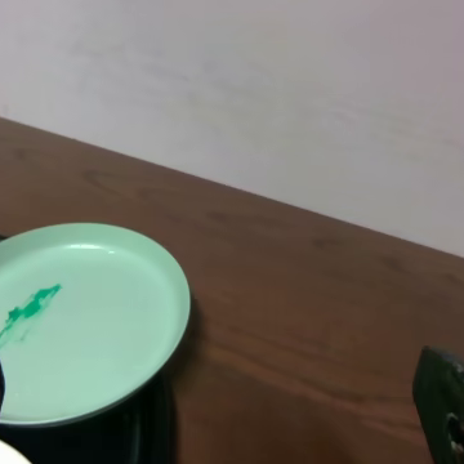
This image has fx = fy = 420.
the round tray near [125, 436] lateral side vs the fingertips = left
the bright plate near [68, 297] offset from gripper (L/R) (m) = 0.105 to the left
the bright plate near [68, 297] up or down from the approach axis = down
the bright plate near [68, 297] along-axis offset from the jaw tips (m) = 0.204
